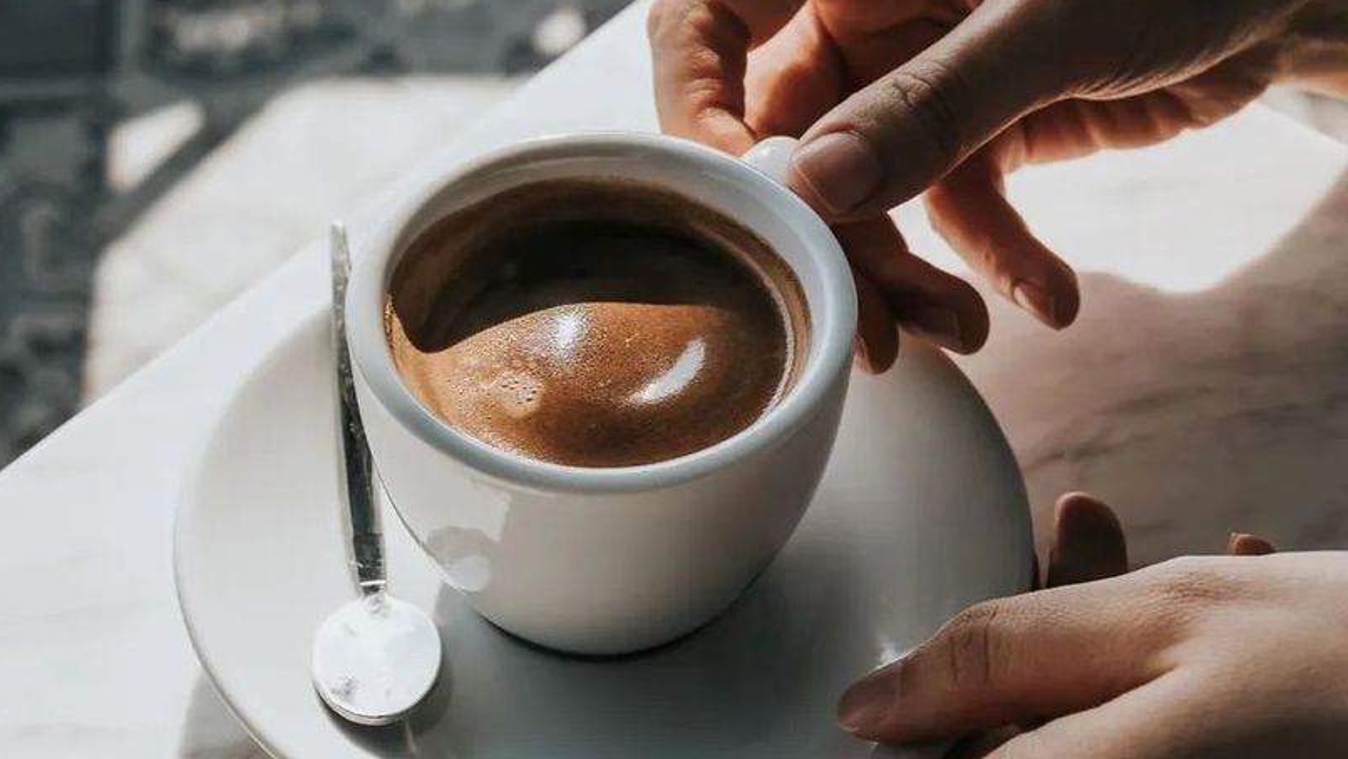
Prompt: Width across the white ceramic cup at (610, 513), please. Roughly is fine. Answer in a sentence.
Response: The white ceramic cup at (610, 513) is roughly 86 mm across.

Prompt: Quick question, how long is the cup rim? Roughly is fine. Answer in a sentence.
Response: From one end to the other, the cup rim is roughly 88 mm.

